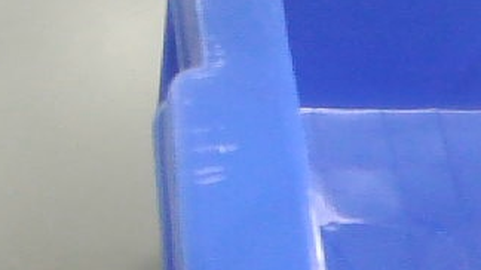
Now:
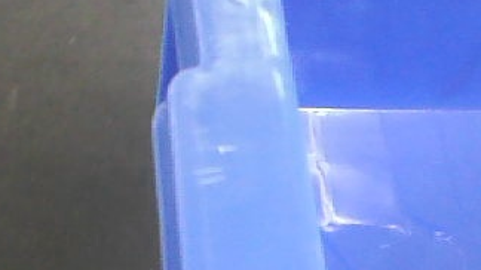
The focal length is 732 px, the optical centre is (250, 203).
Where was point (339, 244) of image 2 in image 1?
[340, 243]
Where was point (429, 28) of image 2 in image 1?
[438, 23]
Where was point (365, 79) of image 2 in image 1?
[372, 75]
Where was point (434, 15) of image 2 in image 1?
[443, 9]
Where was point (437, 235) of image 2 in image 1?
[445, 234]
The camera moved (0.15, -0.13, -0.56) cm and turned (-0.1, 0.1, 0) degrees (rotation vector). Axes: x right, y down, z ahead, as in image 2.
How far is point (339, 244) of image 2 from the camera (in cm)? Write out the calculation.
Same point in image 1: (340, 243)
Lens distortion: small
With the camera's turn undone = (340, 243) rotated by (0.1, -0.1, 0) degrees = (339, 242)
Disparity in y = 242 - 244 = -2 px, too small to triangulate
Depth ~ 30.9 cm
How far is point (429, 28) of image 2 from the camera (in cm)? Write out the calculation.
Same point in image 1: (438, 23)
Lens distortion: small
With the camera's turn undone = (438, 23) rotated by (0.1, -0.1, 0) degrees = (437, 22)
Disparity in x = 437 - 429 = 8 px, too small to triangulate
Depth ~ 27.4 cm
